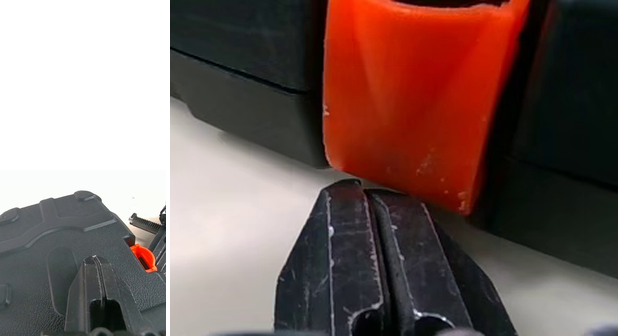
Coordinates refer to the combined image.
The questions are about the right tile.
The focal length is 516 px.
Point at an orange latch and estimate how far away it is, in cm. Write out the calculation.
Location: (419, 98)
Opposite edges: (323, 57), (497, 104)
Span in pixels = √((497 − 323)² + (104 − 57)²) = 180 px
Actual span ≈ 2.7 cm
Distance = focal length × actual span ÷ span in pixels = 516 × 2.7 ÷ 180 = 7.7 cm
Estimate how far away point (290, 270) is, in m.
0.071
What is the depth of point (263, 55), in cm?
8.8
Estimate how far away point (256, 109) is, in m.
0.103
